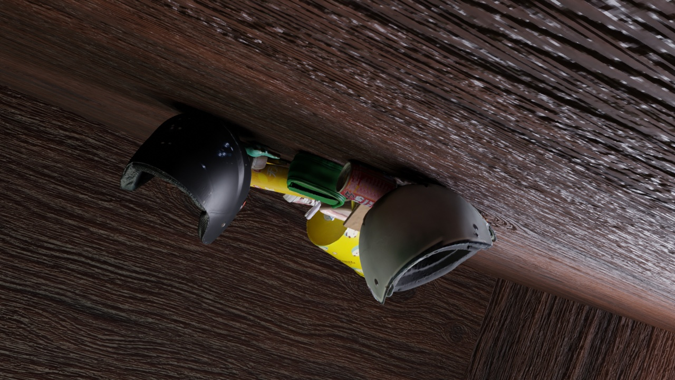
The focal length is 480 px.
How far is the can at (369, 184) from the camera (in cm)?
87.4
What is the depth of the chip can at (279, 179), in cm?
124.6
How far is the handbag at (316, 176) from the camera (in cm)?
100.3
